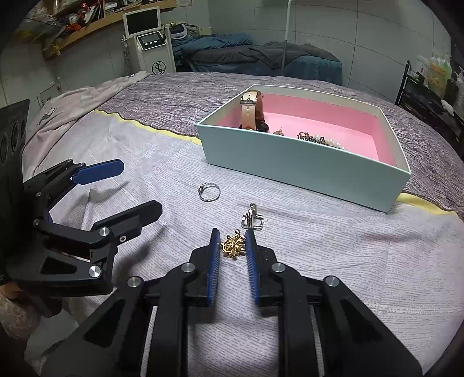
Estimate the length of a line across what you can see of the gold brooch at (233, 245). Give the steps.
Real size ≈ 1.7 cm
Endpoints: (230, 235), (238, 257)
Apparent size = √((238 - 230)² + (257 - 235)²) = 23 px
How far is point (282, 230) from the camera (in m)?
0.13
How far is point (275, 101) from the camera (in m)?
0.25
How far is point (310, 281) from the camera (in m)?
0.07
